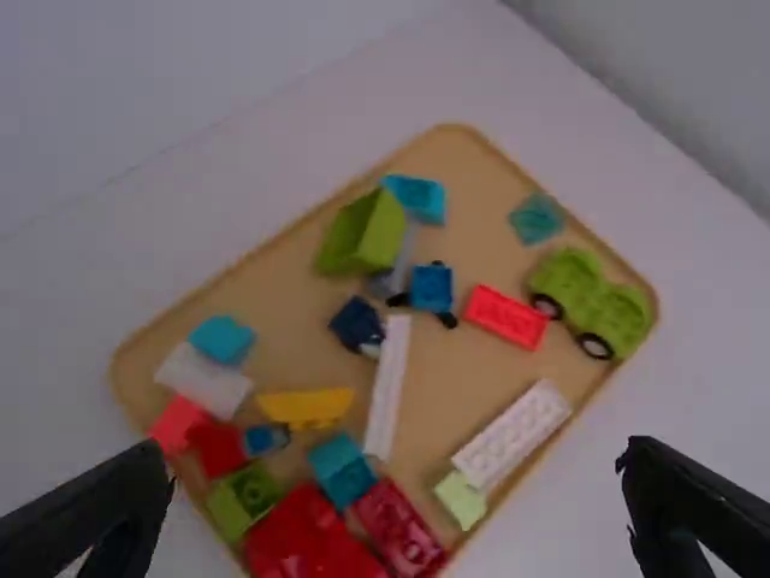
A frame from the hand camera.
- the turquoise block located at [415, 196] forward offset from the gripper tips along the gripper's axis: 0.33 metres.
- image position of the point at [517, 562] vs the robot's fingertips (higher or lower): Lower.
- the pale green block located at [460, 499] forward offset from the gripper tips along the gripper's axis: 0.14 metres.
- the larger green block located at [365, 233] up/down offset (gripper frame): Down: 0.04 metres.
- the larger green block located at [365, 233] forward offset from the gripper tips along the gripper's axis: 0.27 metres.
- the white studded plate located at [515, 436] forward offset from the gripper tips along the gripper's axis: 0.19 metres.
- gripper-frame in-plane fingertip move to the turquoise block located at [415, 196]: Right: 0.02 metres / down: 0.03 metres.
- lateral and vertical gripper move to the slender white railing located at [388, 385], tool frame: Left: 0.01 metres / down: 0.12 metres.
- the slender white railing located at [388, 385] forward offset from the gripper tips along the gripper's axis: 0.19 metres.
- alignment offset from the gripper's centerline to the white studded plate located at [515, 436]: Right: 0.09 metres / down: 0.17 metres.
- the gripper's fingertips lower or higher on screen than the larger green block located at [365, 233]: Lower.
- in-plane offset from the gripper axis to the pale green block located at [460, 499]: Right: 0.04 metres / down: 0.18 metres.
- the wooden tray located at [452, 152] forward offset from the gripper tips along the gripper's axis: 0.39 metres.
